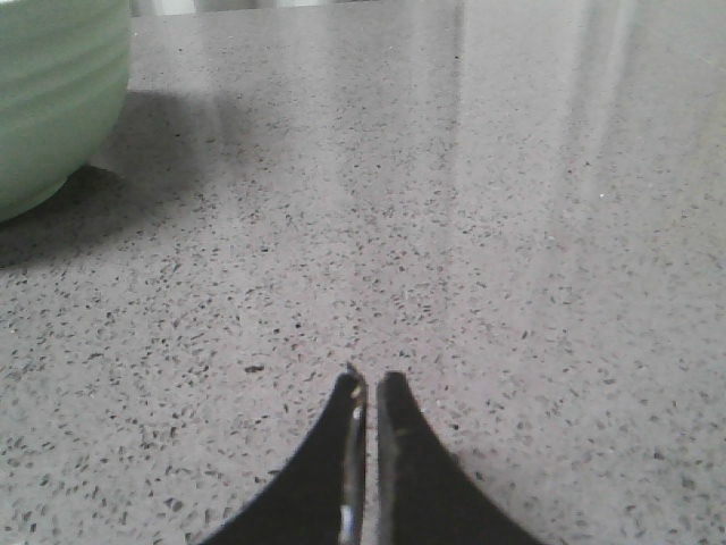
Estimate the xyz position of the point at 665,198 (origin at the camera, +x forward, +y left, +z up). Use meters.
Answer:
(0.247, -0.131, 0.028)

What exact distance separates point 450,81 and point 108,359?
11.22 inches

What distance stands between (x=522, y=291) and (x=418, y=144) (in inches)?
5.04

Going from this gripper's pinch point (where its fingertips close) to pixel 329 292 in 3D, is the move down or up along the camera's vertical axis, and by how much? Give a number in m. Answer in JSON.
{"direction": "up", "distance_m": 0.020}

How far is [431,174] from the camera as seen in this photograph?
0.274 metres

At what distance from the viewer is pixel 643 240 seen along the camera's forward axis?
223mm

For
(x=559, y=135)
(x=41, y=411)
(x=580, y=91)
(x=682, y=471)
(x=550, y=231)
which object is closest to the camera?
(x=682, y=471)

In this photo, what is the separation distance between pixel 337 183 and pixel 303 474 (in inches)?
8.05

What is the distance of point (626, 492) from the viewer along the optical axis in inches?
5.46

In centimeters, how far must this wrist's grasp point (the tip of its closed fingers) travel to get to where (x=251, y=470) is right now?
5.0

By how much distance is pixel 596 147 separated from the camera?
0.289m

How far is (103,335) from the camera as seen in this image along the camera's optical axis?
0.191m

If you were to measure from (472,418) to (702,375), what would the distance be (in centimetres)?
7.2

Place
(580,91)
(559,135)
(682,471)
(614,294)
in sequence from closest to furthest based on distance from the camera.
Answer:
(682,471), (614,294), (559,135), (580,91)

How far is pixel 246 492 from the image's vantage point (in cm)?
14.3

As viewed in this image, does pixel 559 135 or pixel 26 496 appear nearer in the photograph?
pixel 26 496

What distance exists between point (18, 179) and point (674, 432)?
24.6cm

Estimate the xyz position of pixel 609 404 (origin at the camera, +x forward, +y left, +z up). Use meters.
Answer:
(0.160, -0.069, -0.041)

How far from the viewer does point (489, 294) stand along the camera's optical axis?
200 millimetres

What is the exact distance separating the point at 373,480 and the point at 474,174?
19.6cm

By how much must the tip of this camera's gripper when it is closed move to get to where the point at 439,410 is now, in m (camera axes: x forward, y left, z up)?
(0.044, -0.020, -0.011)

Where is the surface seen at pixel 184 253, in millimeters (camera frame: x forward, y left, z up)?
(228, 75, 3)

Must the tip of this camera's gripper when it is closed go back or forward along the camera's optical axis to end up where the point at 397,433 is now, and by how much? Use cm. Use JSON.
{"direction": "back", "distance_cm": 3.0}

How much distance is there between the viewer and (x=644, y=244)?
221 millimetres

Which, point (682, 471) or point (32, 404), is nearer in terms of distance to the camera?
point (682, 471)

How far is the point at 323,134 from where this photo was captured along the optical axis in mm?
316

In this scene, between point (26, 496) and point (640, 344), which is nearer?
point (26, 496)
